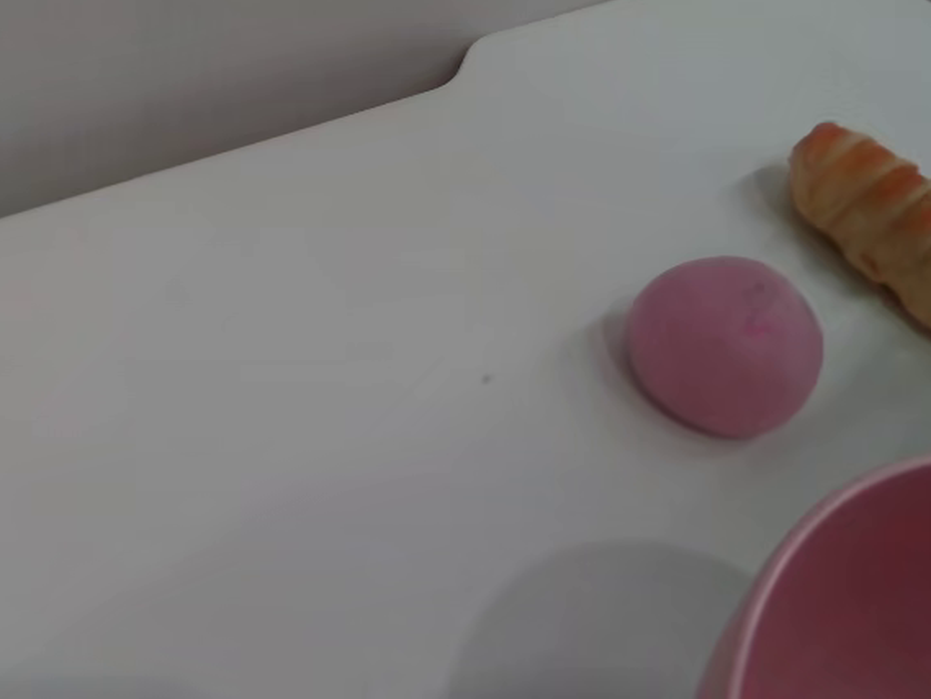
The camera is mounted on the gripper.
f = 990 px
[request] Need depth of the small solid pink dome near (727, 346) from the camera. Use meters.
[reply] From the lens, the small solid pink dome near (727, 346) is about 0.325 m away.
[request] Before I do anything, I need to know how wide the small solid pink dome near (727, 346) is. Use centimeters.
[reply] The real width of the small solid pink dome near (727, 346) is roughly 6.4 cm.
